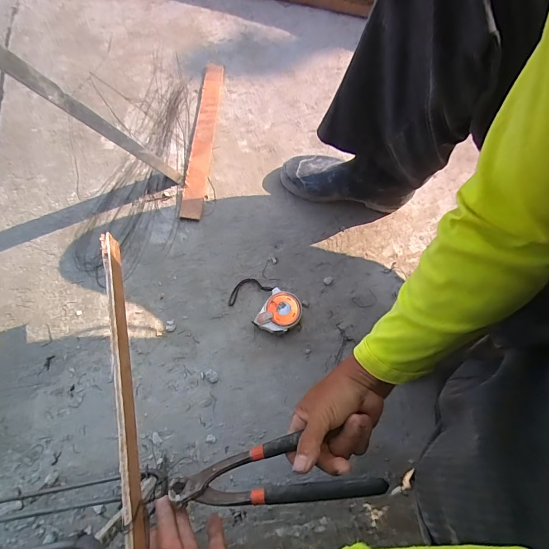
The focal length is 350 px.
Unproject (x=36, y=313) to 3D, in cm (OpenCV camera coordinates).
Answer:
(-40.9, 6.6, 58.4)

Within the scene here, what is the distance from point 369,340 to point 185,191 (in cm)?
45.9

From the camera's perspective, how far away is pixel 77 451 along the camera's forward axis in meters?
0.530

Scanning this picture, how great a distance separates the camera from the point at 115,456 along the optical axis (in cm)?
53.5

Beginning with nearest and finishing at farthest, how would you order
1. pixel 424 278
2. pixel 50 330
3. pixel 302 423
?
1. pixel 424 278
2. pixel 302 423
3. pixel 50 330

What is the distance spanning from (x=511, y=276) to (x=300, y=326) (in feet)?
1.194

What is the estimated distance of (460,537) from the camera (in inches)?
9.57

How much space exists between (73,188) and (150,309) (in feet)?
0.972

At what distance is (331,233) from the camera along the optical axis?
2.255ft

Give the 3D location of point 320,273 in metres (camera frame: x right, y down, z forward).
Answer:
(0.084, -0.003, 0.665)

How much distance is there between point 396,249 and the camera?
0.693 meters

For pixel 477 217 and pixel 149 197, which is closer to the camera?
pixel 477 217

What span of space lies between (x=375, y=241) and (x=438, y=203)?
0.547ft

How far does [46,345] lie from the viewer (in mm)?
570

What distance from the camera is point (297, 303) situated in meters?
0.604

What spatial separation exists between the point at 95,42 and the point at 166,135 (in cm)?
33.4

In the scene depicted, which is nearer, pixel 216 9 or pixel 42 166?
pixel 42 166

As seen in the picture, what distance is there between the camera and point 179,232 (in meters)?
0.656

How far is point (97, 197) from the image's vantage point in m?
0.662

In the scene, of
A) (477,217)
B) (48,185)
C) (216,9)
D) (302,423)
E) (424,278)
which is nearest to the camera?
(477,217)

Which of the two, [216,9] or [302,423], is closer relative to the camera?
[302,423]

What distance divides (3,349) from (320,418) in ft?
1.731

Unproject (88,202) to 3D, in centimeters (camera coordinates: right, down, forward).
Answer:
(-36.1, -14.1, 65.6)
